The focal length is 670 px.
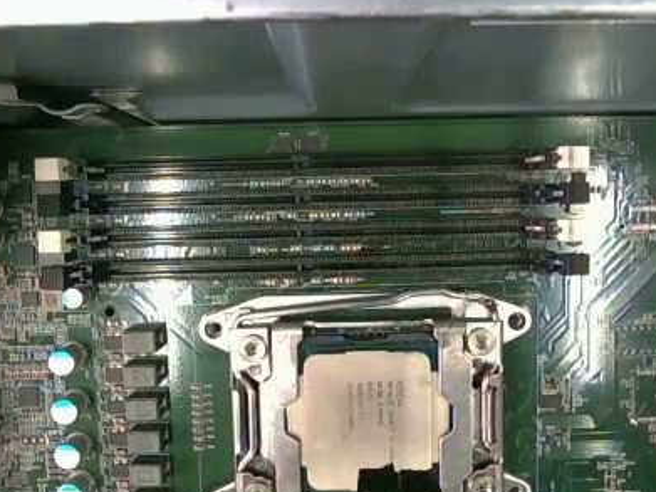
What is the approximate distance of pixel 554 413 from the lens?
0.211m

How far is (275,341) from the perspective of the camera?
20.5 cm

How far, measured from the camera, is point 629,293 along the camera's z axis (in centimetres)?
20.8

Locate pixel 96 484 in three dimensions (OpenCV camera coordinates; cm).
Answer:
(-7.4, 7.7, 21.6)

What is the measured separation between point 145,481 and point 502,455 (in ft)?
0.372

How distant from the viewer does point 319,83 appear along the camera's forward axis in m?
0.152

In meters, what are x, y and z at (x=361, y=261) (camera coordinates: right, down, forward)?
(0.011, 0.005, 0.207)

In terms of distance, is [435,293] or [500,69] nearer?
[500,69]

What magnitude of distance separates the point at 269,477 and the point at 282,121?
0.112 metres

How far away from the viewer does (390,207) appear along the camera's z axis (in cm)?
20.6

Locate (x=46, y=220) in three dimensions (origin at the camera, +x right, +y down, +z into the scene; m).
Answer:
(-0.081, -0.007, 0.195)

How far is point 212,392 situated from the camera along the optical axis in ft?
0.698

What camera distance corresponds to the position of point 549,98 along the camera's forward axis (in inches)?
6.66

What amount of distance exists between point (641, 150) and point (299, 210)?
10.9cm

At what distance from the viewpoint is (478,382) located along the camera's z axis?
0.672 ft

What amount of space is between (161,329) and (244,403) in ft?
0.114

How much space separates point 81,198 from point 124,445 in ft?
0.261

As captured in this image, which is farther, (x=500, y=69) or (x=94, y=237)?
(x=94, y=237)

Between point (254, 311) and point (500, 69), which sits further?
point (254, 311)

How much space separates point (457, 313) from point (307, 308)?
47mm

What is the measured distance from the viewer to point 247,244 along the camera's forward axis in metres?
0.208
